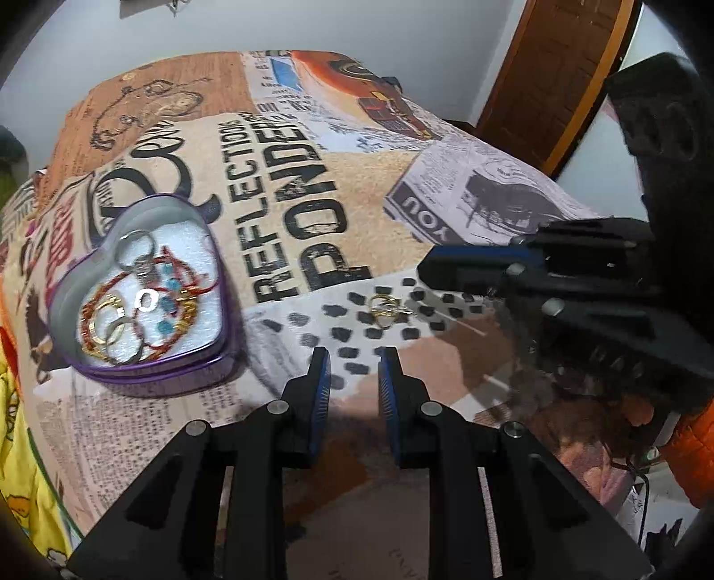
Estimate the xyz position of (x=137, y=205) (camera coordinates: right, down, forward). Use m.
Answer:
(-0.120, -0.044, 0.108)

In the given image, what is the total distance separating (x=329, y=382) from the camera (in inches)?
4.31

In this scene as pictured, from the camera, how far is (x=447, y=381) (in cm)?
13.4

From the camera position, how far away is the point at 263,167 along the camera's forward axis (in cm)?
17.1

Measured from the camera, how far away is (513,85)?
4.252ft

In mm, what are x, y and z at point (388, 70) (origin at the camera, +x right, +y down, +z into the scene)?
(178, -1271, 1229)

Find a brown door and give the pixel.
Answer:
[558,76]

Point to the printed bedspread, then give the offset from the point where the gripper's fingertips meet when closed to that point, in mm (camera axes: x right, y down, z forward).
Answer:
[357,192], offset (0, -101, 54)

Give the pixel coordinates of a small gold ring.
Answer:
(385, 308)

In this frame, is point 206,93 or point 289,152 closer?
point 289,152

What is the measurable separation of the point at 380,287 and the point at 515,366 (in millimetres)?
101

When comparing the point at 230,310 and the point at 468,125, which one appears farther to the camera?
the point at 468,125

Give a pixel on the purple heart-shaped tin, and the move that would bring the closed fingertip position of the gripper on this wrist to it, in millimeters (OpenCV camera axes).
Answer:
[156,375], offset (-74, -2, -53)

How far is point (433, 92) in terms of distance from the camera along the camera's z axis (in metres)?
1.47

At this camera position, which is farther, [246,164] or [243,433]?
[246,164]

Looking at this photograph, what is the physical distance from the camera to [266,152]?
17.8 cm

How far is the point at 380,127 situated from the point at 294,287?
33.1 cm

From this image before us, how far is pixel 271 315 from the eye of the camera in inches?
5.16

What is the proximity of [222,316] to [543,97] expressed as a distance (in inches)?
80.91

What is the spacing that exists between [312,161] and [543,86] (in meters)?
1.96

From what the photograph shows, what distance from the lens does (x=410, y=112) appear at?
462 millimetres
